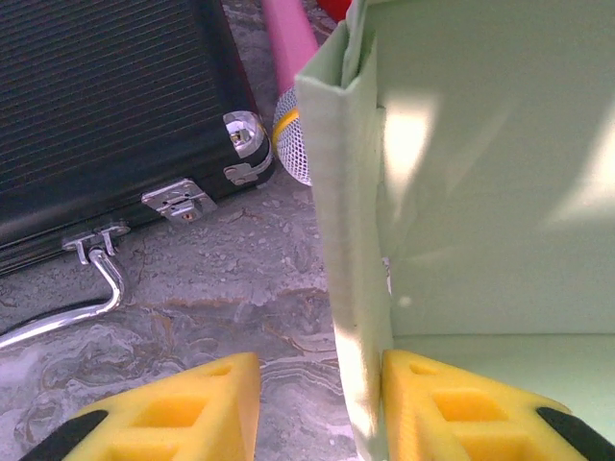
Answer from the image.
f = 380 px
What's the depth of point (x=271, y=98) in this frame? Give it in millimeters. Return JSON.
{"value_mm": 244}
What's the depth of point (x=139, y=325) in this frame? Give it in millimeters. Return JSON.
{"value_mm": 214}
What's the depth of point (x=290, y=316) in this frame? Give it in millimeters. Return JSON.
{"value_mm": 208}
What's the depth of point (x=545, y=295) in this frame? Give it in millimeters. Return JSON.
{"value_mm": 146}
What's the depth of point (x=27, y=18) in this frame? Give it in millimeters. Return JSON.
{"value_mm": 194}
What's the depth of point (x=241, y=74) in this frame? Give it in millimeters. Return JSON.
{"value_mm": 182}
